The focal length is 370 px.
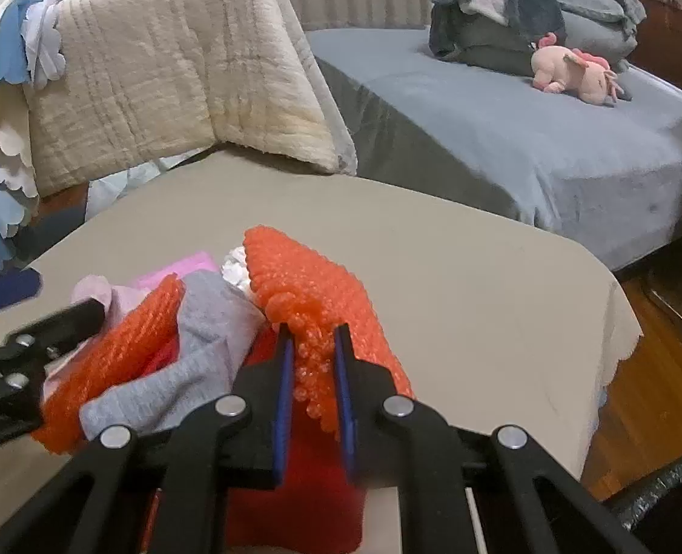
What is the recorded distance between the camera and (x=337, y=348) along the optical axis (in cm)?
11.0

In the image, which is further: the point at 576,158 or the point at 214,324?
the point at 576,158

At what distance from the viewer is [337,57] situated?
122.5 cm

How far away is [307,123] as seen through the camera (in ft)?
1.358

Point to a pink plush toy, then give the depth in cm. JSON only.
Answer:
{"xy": [575, 70], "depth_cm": 81.6}

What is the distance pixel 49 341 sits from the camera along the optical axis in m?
0.113

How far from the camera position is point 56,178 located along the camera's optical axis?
1.378 feet

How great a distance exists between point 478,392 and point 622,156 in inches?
28.56

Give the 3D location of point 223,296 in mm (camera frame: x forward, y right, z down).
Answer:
(217, -70, 13)

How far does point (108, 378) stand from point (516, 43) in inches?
54.31

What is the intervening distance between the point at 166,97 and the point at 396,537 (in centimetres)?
51.7

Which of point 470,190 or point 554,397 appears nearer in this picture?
point 554,397

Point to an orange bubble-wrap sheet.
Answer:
(312, 285)

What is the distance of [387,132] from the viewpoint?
0.907 meters

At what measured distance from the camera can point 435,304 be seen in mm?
294

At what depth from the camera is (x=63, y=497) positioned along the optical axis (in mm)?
47

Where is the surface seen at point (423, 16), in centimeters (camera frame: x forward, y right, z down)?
(210.8, 62.2, -181.8)

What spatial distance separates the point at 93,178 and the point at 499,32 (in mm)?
1294

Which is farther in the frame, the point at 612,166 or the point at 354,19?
the point at 354,19

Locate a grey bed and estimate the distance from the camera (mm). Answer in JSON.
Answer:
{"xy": [524, 134], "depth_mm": 616}
